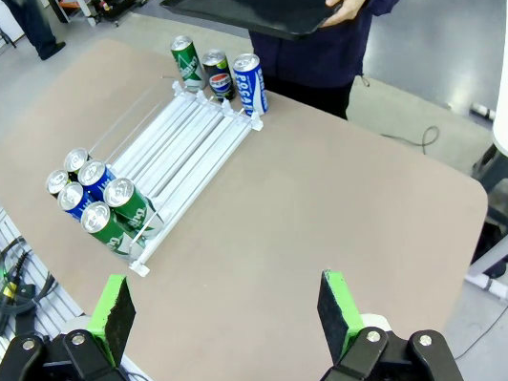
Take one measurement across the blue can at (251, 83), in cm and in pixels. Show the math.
Actual size: about 5.0 cm
Edge pixels: (238, 87), (263, 81)
Apparent size = sqrt((263 - 238)^2 + (87 - 81)^2) = 26 px
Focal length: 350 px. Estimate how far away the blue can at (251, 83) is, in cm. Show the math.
Depth = focal length * actual size / apparent size = 350 * 5.0 / 26 = 67.3 cm
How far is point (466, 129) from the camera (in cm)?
158.8
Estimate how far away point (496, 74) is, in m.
1.738
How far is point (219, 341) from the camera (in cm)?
49.5
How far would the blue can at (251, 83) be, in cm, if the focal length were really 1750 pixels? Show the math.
Depth = focal length * actual size / apparent size = 1750 * 5.0 / 26 = 336.5 cm
